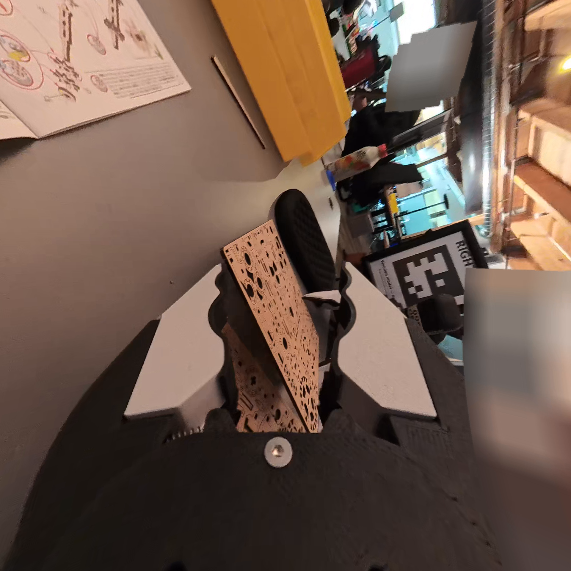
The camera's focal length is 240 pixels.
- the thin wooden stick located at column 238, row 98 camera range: 11.1 in
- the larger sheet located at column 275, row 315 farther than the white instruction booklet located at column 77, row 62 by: 4.4 in
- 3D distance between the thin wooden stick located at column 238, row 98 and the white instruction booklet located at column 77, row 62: 7.4 in
